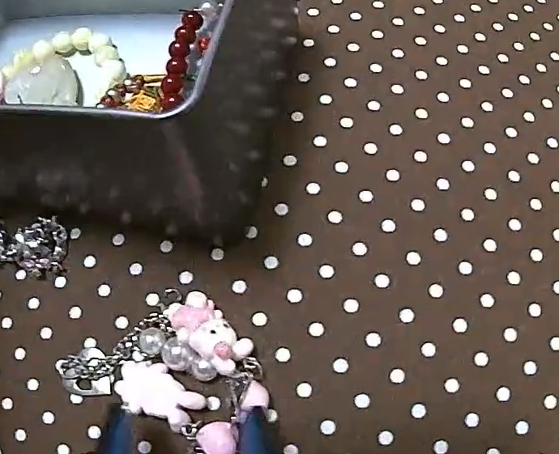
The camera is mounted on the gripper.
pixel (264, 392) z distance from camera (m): 0.138
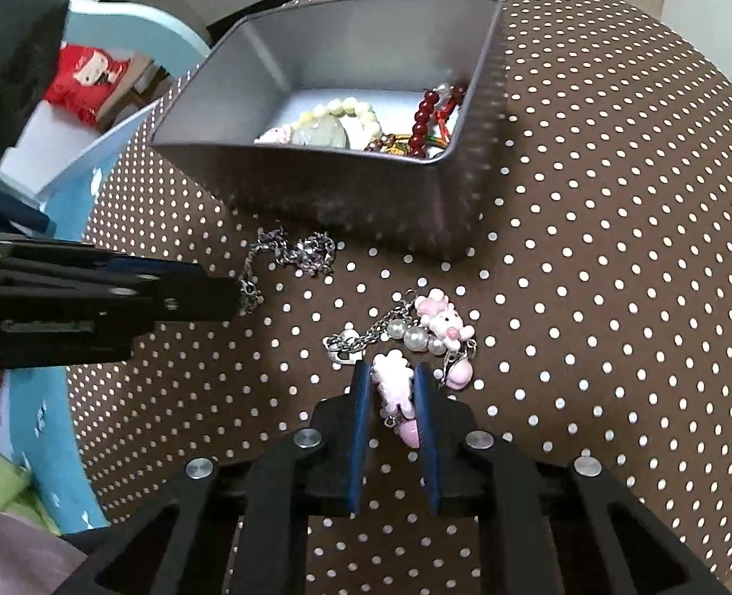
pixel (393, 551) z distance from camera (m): 0.120
